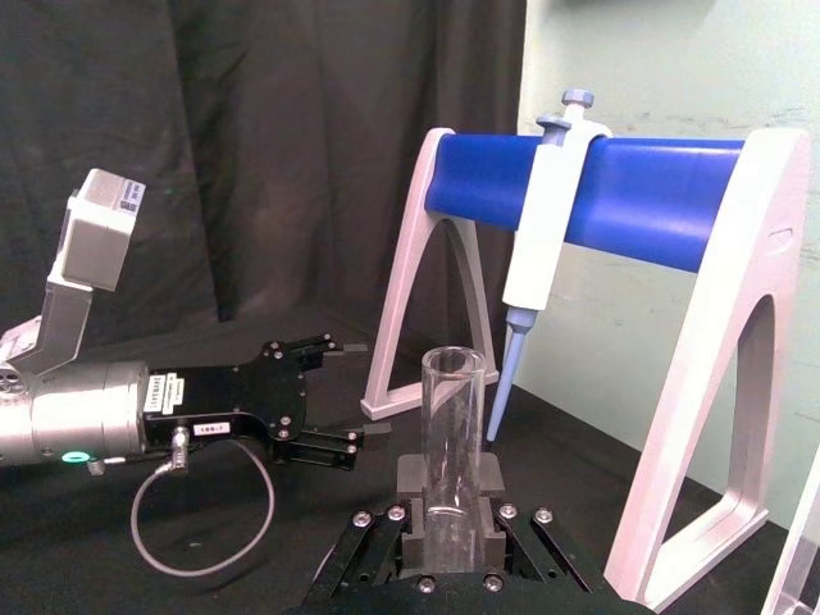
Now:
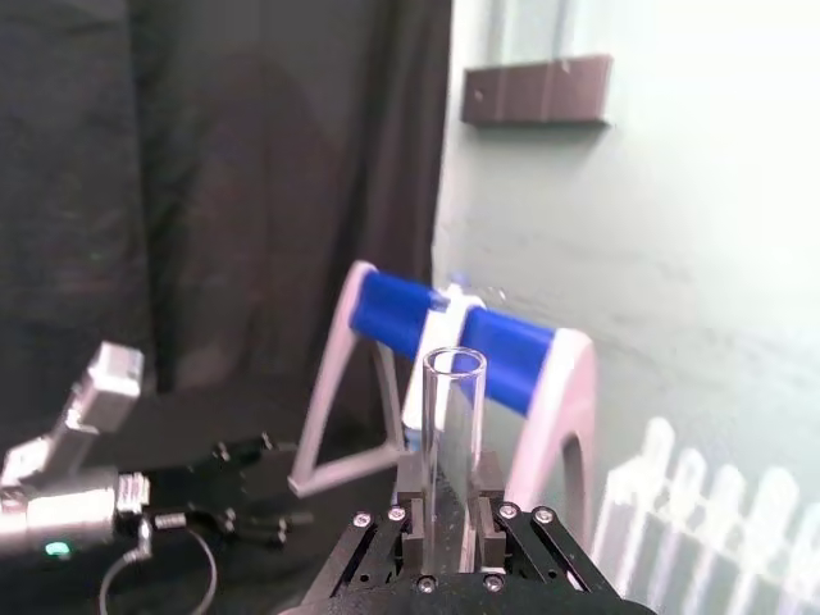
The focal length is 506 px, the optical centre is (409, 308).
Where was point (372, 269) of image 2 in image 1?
[448, 133]
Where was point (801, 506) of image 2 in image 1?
out of view
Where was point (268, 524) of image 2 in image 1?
[334, 436]
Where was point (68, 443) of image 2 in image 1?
[61, 311]
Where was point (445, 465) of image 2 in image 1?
moved
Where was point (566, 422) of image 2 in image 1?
[760, 278]
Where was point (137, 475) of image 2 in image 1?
[172, 376]
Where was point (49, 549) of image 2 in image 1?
[66, 457]
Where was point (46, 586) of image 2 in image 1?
[92, 508]
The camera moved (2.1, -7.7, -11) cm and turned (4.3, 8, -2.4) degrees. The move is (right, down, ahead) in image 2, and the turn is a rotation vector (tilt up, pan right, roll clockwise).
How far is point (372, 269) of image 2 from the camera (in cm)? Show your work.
Same point in image 1: (448, 133)
Lens distortion: small
With the camera's turn undone = (448, 133) rotated by (-4.3, -8, 2.4) degrees = (383, 175)
Parallax in y = 175 - 269 = -94 px
Pixels from centre = 175 - 308 = -133 px
Depth = (focal length * move down - pixels from centre * move ahead) / parallax = (506 * (-7.7) - (-133) * (-11)) / (-94) = (-3896.2 - 1463) / (-94) = -5359.2 / (-94) = 57.0 cm
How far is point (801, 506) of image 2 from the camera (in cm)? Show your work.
Same point in image 1: out of view, so can't triangulate
Estimated depth ≈ 63.2 cm
